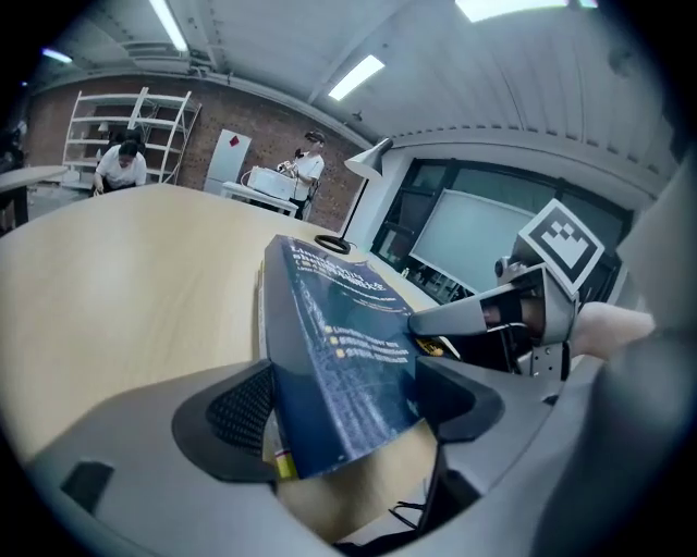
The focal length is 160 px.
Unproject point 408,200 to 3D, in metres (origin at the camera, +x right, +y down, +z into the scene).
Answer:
(1.194, -1.509, 2.834)

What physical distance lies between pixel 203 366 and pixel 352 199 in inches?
166.42

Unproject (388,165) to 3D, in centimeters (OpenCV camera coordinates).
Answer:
(86.0, -233.1, 290.4)

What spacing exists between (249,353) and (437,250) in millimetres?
2601

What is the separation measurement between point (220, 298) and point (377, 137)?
4331mm

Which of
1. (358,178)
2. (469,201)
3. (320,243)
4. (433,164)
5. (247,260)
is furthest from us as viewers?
(358,178)

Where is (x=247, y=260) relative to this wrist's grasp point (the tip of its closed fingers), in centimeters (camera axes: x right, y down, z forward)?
(-17.8, -8.7, 15.0)

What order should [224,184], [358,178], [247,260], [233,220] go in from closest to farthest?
[247,260] < [233,220] < [224,184] < [358,178]

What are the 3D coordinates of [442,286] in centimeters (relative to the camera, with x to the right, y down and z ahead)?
(138.8, 9.8, 216.2)

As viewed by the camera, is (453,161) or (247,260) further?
(453,161)

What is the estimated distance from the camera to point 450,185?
2191mm

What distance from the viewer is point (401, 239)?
2937 mm

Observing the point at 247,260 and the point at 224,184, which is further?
the point at 224,184

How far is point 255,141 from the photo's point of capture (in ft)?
7.75

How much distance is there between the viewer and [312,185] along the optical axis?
6.171 feet

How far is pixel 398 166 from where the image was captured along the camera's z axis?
8.770 ft

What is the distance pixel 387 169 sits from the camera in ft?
9.56

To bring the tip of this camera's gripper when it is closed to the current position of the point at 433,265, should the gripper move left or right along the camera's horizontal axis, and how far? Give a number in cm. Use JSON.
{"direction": "right", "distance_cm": 129.3}

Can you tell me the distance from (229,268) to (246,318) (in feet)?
0.36

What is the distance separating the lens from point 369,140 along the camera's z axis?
122.35 inches

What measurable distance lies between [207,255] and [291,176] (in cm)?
182.6

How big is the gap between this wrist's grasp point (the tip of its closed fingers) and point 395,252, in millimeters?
3105

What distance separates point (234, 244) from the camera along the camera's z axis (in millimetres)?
290

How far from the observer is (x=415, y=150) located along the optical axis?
7.927 feet

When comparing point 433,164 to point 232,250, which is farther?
point 433,164

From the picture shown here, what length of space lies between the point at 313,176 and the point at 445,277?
2213mm
